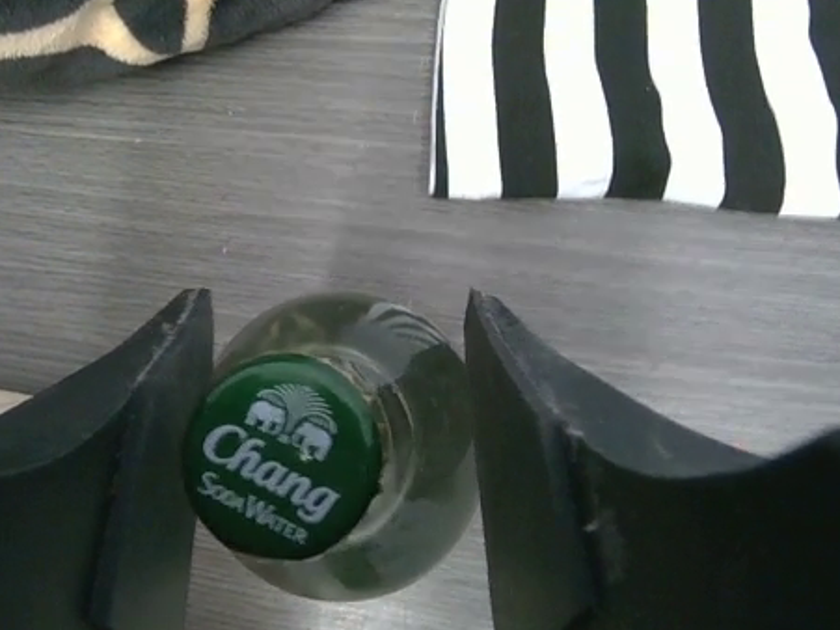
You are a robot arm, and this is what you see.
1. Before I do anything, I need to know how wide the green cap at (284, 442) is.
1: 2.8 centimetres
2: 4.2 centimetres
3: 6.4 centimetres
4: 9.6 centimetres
1
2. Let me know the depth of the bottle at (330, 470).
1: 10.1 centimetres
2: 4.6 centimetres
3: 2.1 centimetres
1
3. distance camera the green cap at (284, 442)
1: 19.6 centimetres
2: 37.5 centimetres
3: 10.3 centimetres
3
